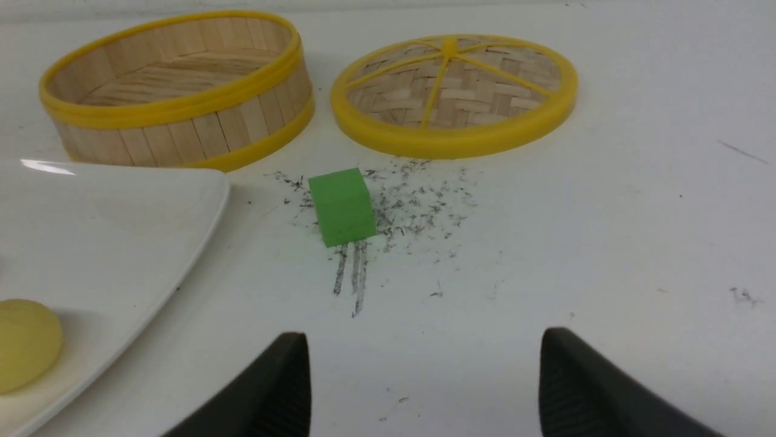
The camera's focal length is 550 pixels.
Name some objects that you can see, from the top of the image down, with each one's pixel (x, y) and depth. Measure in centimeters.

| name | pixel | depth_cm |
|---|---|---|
| bamboo steamer basket | [222, 90] | 41.3 |
| yellow round object | [458, 96] | 45.1 |
| green cube | [341, 200] | 34.1 |
| white plate | [105, 248] | 37.0 |
| yellow round object | [31, 334] | 27.3 |

